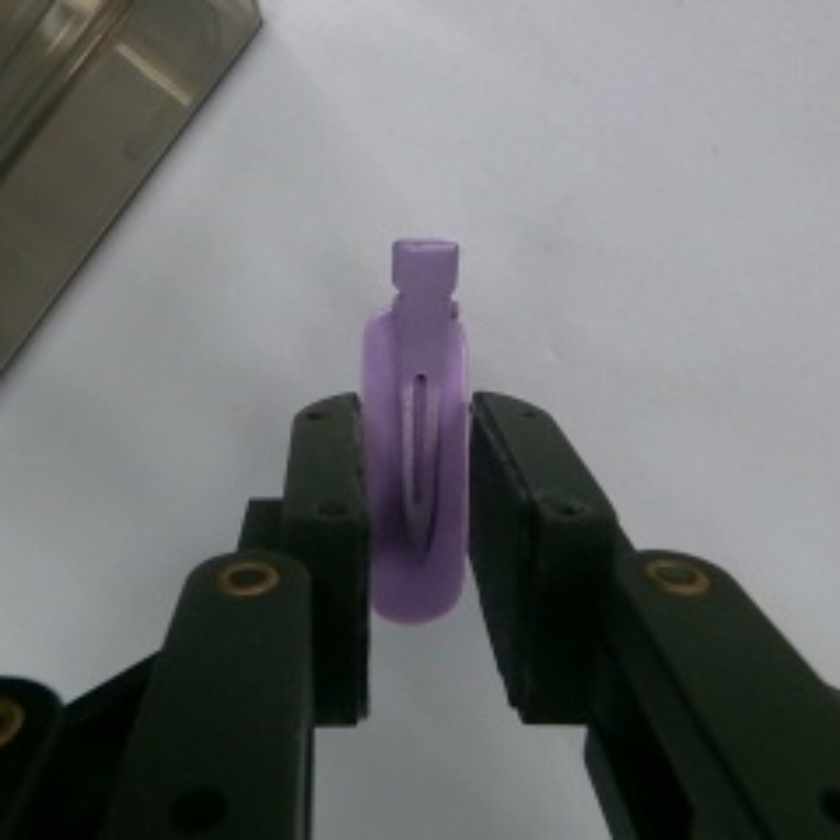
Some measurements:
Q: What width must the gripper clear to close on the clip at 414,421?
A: 0.013 m
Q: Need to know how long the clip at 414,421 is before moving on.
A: 0.050 m
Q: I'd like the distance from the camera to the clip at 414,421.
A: 0.098 m
